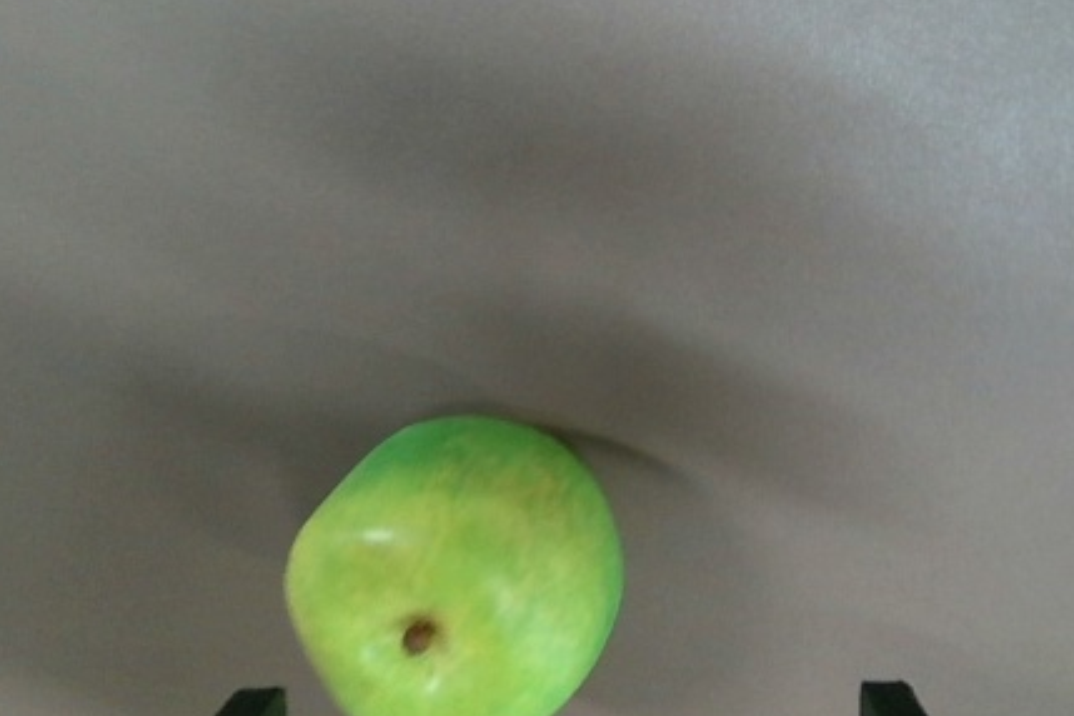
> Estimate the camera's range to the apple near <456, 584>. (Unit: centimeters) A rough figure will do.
21 cm from the camera.
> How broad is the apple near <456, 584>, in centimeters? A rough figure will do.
About 8 cm.
